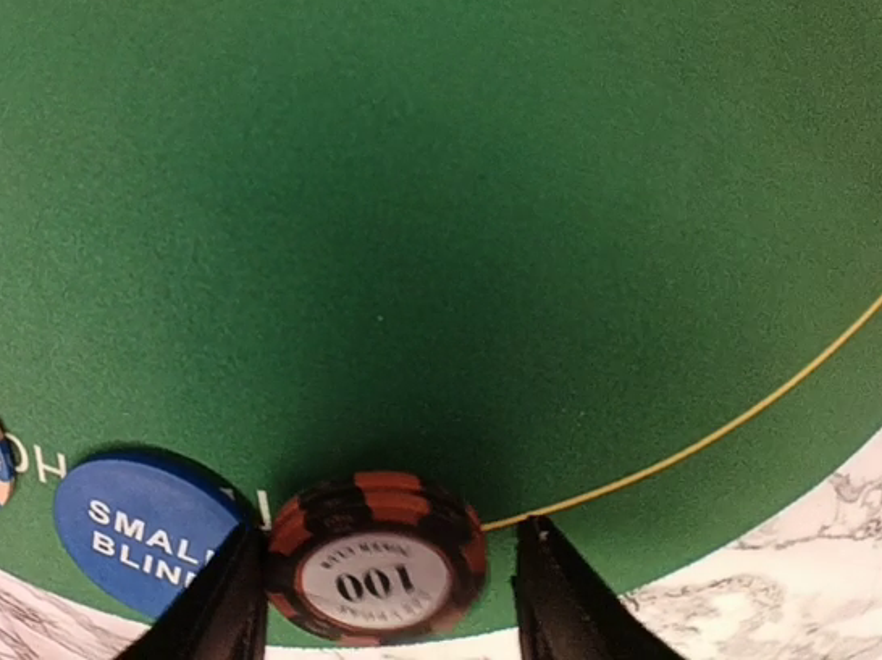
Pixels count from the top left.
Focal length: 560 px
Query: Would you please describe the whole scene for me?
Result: A green mat with a thin yellow curved line and some pale lettering lies on a white, marble-patterned surface. Near the bottom, a round chip with a red and black edge sits between two dark gripper fingers, next to a blue disc with white writing. Part of another small object is just visible at the left edge.
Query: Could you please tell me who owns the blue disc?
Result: Sorry, the photo can't tell me that.
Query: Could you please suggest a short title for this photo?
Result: Gripper Over a Green Poker Mat
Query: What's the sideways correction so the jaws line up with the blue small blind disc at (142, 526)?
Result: Left: 0.051 m
